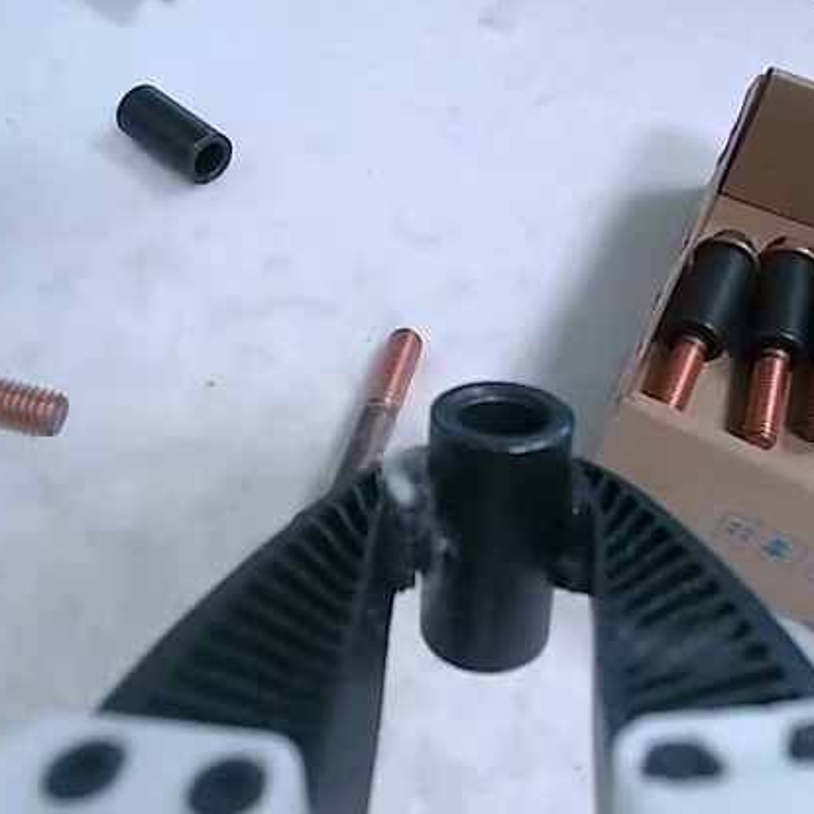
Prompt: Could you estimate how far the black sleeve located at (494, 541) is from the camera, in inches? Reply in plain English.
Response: Along the camera's viewing axis, the black sleeve located at (494, 541) is 4.7 in out.

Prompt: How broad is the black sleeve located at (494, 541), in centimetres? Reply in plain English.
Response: Side to side, the width of the black sleeve located at (494, 541) is about 2.0 cm.

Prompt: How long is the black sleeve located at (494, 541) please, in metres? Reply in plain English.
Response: The object referred to as the black sleeve located at (494, 541) is roughly 0.041 m long.

